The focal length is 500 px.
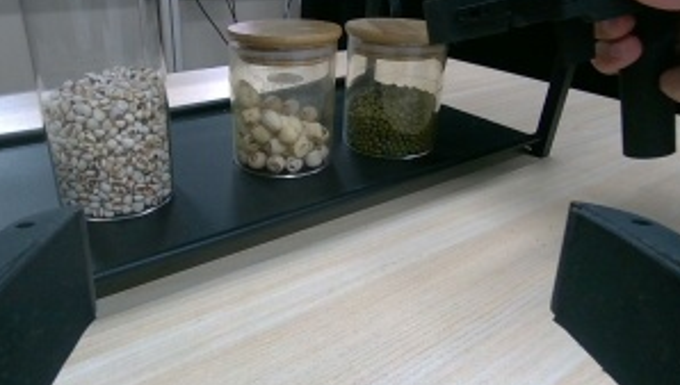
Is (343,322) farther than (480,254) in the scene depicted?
No

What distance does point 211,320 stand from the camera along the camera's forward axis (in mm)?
216

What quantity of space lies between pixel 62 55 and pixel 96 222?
0.301ft

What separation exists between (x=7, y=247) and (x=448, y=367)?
0.577 ft

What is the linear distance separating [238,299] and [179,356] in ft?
0.141

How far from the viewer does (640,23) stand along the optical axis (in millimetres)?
281

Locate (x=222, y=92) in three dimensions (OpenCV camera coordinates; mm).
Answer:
(-133, -113, 547)

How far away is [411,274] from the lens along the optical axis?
0.261 meters

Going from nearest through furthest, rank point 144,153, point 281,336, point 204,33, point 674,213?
point 281,336 < point 144,153 < point 674,213 < point 204,33

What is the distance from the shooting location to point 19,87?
1523 mm

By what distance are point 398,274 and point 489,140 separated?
7.92 inches

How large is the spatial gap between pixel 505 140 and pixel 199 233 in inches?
10.58

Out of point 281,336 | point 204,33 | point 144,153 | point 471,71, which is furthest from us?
point 204,33

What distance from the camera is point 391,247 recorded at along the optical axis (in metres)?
0.284

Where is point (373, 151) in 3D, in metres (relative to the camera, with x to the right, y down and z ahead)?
(0.023, -0.030, 0.373)

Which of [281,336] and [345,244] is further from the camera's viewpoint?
[345,244]

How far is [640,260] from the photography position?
0.079 metres

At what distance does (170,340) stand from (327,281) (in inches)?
3.23

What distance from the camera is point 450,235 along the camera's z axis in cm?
29.9

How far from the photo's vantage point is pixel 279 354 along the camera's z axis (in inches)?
7.95

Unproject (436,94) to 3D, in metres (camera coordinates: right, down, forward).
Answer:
(0.068, -0.071, 0.366)

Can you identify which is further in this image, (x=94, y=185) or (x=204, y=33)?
(x=204, y=33)

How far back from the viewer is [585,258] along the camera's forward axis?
91 mm
